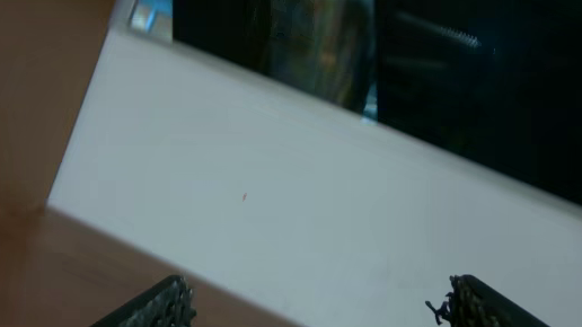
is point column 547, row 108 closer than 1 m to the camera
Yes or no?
yes
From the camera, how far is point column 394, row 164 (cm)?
61.1 cm
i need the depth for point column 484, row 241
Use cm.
58.5 cm
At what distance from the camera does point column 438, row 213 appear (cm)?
59.8 cm
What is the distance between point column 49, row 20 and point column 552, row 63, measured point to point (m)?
0.800 m
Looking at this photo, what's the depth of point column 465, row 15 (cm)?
59.1 cm
